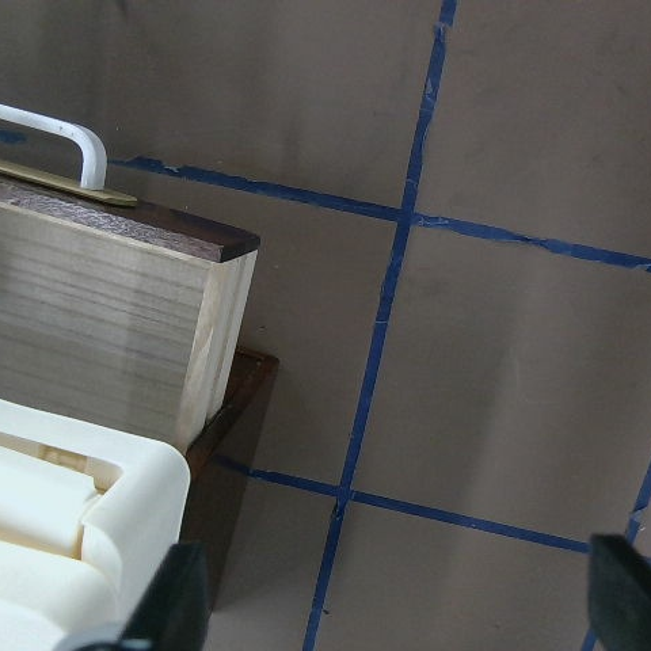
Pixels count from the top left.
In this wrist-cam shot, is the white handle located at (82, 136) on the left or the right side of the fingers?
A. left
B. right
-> A
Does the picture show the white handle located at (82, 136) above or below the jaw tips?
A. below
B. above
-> B
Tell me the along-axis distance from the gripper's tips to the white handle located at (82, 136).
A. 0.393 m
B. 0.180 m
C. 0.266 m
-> B
